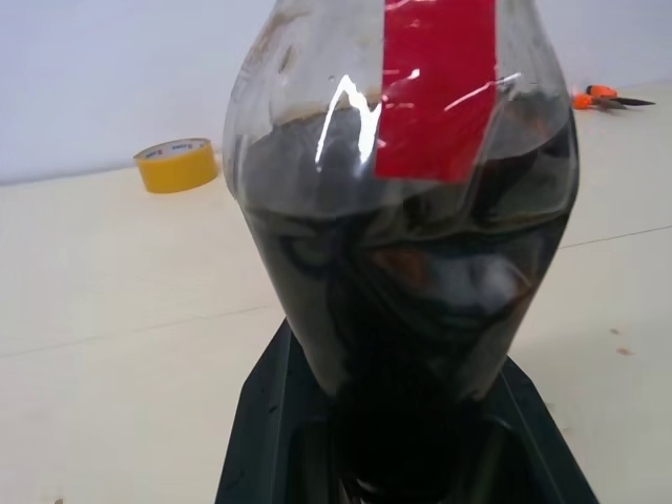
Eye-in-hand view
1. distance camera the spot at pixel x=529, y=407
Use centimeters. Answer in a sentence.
Looking through the camera, the spot at pixel x=529, y=407 is about 6.6 centimeters away.
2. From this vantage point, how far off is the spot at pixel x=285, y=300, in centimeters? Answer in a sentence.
The estimated depth of the spot at pixel x=285, y=300 from the camera is 6.4 centimeters.
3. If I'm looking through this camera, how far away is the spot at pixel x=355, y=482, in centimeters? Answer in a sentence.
The distance between the camera and the spot at pixel x=355, y=482 comes out to 6.7 centimeters.
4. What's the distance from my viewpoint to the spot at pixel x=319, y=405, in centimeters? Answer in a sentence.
The distance between the camera and the spot at pixel x=319, y=405 comes out to 6.3 centimeters.
